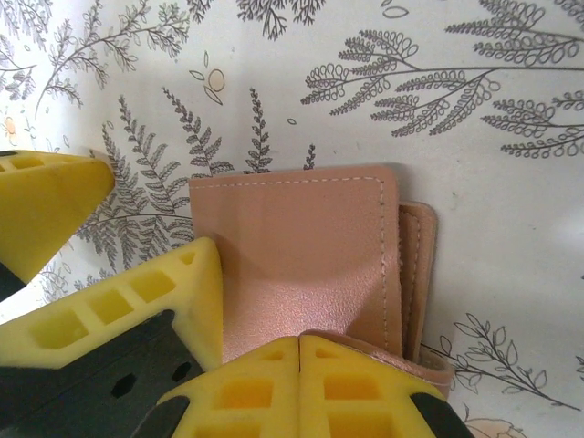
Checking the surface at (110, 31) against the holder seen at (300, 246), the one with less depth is the holder seen at (300, 246).
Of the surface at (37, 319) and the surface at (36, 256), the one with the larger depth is the surface at (36, 256).
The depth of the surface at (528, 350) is 0.08 metres.
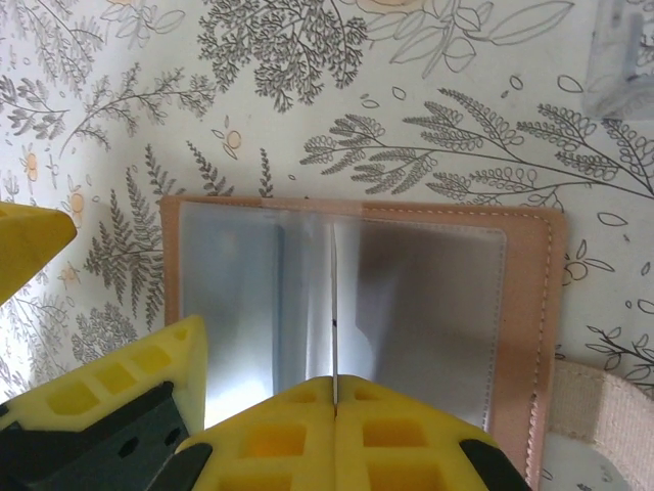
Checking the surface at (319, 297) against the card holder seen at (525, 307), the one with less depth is the card holder seen at (525, 307).
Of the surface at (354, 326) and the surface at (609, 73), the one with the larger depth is the surface at (354, 326).
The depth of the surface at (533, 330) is 0.11 metres.
